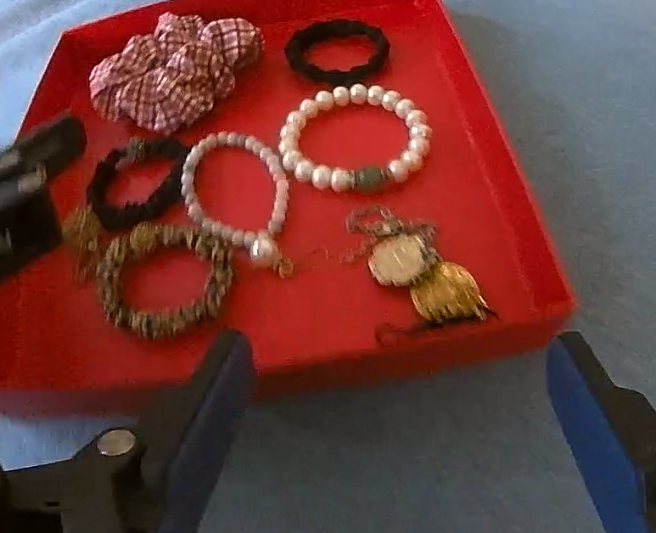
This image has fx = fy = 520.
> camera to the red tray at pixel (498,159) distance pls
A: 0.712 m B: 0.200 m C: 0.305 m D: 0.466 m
B
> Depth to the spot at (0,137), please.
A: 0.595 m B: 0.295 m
B
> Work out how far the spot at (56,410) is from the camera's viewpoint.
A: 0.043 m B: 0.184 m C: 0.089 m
B
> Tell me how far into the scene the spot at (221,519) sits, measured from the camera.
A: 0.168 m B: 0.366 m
A
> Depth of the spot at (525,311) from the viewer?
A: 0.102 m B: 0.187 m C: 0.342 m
B
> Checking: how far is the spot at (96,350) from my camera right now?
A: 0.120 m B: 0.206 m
B
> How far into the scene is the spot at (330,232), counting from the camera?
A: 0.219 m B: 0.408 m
A
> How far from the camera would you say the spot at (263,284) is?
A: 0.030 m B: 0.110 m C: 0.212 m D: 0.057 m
C
